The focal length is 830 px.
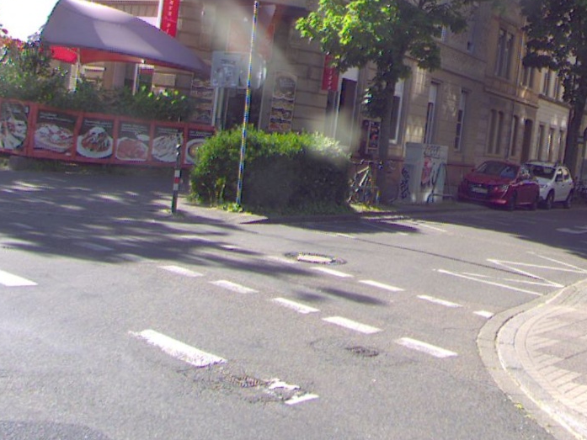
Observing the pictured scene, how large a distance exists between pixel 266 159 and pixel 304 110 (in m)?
8.97

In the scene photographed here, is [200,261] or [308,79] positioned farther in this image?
[308,79]

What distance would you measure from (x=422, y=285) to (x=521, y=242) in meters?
6.86

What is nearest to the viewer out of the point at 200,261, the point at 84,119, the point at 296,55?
the point at 200,261

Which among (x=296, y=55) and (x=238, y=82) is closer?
(x=238, y=82)

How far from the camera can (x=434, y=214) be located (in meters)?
20.2

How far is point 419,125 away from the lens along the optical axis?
2975 centimetres

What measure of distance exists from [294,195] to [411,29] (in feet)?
18.6

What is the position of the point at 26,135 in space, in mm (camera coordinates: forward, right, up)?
(16644, -4932, 1571)

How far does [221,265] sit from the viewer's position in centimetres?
918

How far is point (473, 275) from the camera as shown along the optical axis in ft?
35.2

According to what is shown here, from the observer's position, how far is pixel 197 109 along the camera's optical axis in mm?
22725

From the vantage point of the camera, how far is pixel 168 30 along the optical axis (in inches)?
880

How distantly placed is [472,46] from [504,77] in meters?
4.23

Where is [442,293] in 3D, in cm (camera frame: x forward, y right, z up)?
(917, 165, -79)

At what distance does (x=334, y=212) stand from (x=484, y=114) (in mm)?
20921

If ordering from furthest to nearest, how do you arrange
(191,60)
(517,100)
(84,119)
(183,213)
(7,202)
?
(517,100) → (191,60) → (84,119) → (183,213) → (7,202)

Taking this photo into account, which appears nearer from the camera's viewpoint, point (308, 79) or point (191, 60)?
point (191, 60)

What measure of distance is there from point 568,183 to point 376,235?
721 inches

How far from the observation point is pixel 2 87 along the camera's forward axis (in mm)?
17564

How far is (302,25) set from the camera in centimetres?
1917

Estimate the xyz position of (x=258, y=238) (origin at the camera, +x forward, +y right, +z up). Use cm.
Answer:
(1190, -46, -23)

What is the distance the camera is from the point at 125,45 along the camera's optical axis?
2000cm
